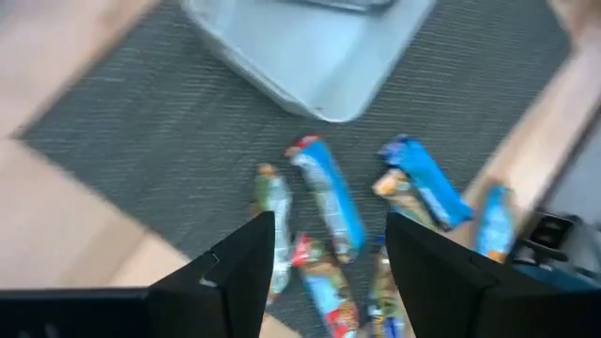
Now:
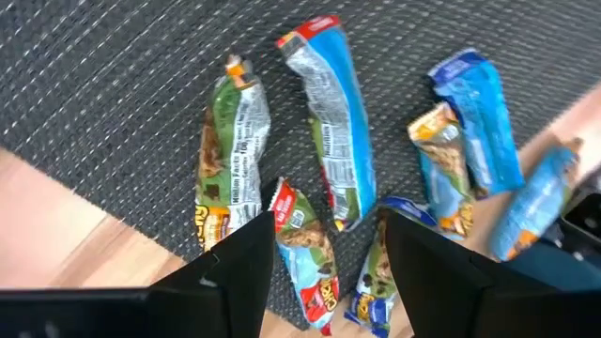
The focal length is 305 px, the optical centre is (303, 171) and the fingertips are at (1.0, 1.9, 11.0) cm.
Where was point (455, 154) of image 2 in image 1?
[412, 199]
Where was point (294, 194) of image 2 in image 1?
[311, 240]
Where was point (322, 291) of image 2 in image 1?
[344, 315]
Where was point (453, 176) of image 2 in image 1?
[415, 215]
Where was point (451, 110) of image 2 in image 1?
[400, 172]
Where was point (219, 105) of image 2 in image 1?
[258, 190]
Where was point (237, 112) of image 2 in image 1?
[270, 193]
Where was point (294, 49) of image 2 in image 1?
[296, 155]
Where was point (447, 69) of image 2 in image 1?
[391, 148]
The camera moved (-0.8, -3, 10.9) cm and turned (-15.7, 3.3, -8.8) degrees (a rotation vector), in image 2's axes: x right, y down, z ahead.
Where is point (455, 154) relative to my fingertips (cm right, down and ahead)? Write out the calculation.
Match in image 1: (412, 199)
Lens distortion: small
Without the rotation = (412, 199) rotated by (15.7, -3.3, 8.8) degrees = (394, 130)
Parallax in x = 394 - 455 = -61 px
Pixels from centre = 394 - 303 = 91 px
Depth = (focal length · move right - pixels from centre · move ahead) / parallax = (305 · (-0.8) - 91 · 10.9) / (-61) = (-244 - 991.9) / (-61) = -1235.9 / (-61) = 20.3 cm
Right of the camera = (x - centre x) · depth / focal length = (455 - 303) · 20.3 / 305 = 10.1 cm
Down from the camera = (y - centre y) · depth / focal length = (154 - 171) · 20.3 / 305 = -1.1 cm
From the fingertips = (right, down, depth) - fingertips = (10.1, -1.1, 20.3) - (1.0, 1.9, 11.0) = (9.1, -3.0, 9.3) cm
Between the fingers? no
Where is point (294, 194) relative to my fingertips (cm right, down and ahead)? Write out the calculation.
Match in image 1: (311, 240)
Lens distortion: small
Without the rotation = (311, 240) rotated by (15.7, -3.3, 8.8) degrees = (289, 155)
Parallax in y = 155 - 194 = -39 px
Pixels from centre = 155 - 171 = -16 px
Depth = (focal length · move down - pixels from centre · move ahead) / parallax = (305 · (-3) - (-16) · 10.9) / (-39) = (-915 - (-174.4)) / (-39) = -740.6 / (-39) = 19.0 cm
Right of the camera = (x - centre x) · depth / focal length = (294 - 303) · 19.0 / 305 = -0.6 cm
Down from the camera = (y - centre y) · depth / focal length = (194 - 171) · 19.0 / 305 = 1.4 cm
From the fingertips = (right, down, depth) - fingertips = (-0.6, 1.4, 19.0) - (1.0, 1.9, 11.0) = (-1.6, -0.5, 8.0) cm
Between the fingers? no
